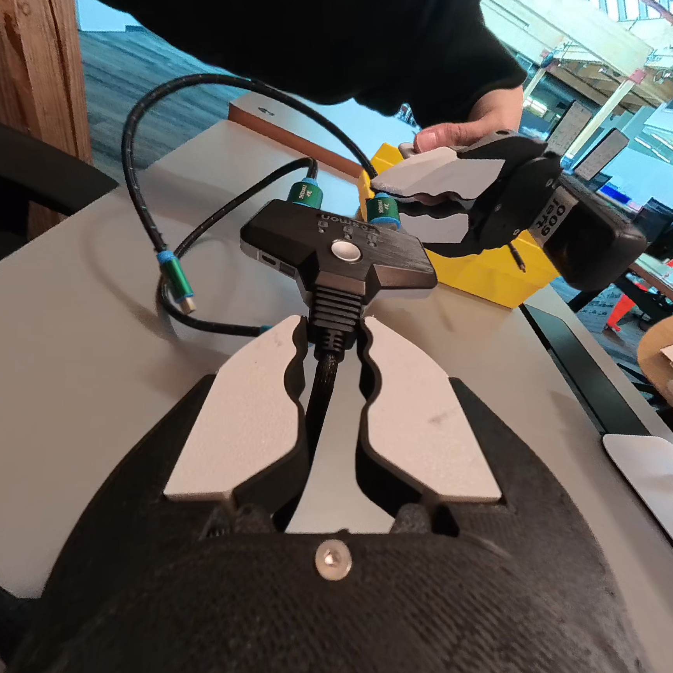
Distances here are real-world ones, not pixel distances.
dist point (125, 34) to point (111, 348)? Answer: 529.1 cm
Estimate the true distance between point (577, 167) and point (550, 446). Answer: 308.6 cm
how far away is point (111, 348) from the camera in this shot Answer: 20.1 cm
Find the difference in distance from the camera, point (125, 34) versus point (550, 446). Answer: 325.8 cm
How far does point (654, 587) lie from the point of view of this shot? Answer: 24.3 cm
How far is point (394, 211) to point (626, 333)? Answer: 426.4 cm
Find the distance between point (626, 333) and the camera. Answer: 326.9 cm
